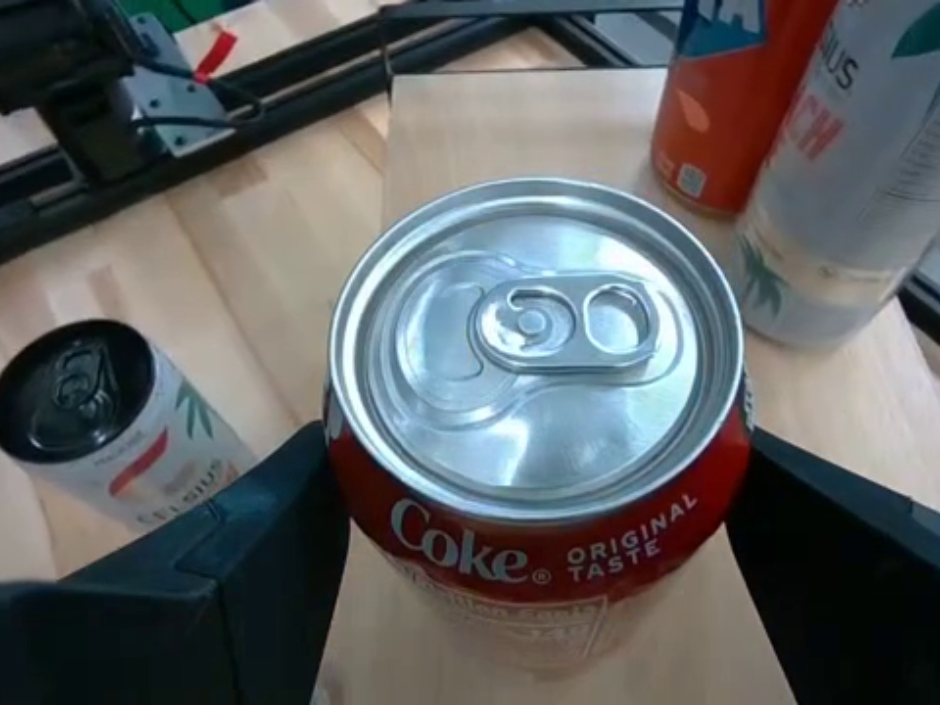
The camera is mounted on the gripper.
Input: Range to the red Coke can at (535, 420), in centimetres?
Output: 8.1cm.
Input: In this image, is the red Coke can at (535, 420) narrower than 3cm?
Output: Nope.
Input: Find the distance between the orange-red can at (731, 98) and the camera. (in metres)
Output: 0.208m.
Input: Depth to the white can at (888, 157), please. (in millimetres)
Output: 151mm.
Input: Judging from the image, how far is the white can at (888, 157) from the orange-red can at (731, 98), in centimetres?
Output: 6.9cm.
